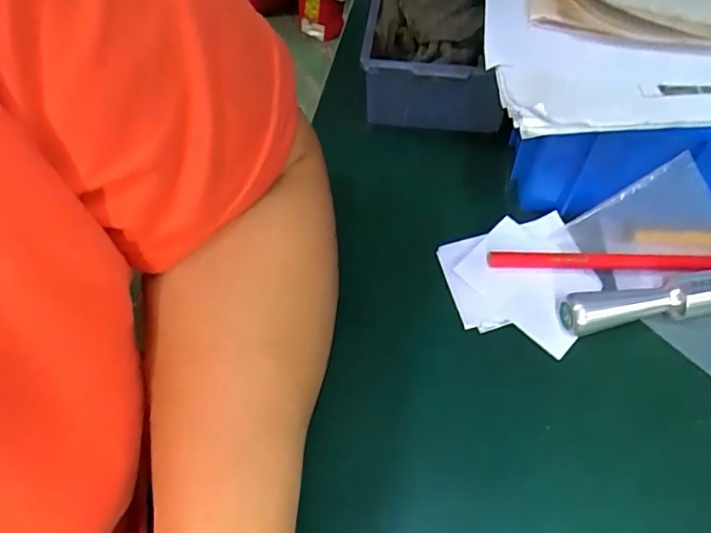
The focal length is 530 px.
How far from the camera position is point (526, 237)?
0.305 m

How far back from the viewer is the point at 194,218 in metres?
0.197

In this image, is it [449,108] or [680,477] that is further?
[449,108]

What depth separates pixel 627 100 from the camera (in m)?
0.236

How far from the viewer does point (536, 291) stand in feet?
0.925

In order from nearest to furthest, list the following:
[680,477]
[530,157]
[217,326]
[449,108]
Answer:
[217,326] → [680,477] → [530,157] → [449,108]

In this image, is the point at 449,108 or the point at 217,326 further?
the point at 449,108

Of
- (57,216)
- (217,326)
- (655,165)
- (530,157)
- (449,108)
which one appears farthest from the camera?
(449,108)

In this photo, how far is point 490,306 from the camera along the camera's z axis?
0.280m

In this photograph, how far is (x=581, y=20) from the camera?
249mm

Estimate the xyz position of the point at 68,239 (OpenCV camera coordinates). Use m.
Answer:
(-0.082, -0.008, 0.160)

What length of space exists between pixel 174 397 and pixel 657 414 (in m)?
0.223

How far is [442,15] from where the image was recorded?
32.5cm

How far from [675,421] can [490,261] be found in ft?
0.397

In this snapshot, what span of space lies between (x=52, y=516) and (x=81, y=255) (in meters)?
0.085

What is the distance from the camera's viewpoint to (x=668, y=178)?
0.265 meters

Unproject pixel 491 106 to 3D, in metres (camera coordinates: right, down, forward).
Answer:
(0.085, -0.100, 0.325)

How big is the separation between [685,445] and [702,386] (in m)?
0.034

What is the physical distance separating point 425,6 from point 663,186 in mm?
180

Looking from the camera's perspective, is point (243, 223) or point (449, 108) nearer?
point (243, 223)

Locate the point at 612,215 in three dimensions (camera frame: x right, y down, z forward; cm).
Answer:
(14.4, -2.8, 28.7)

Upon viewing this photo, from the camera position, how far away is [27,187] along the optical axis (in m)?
0.145

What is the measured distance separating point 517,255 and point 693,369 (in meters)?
0.107
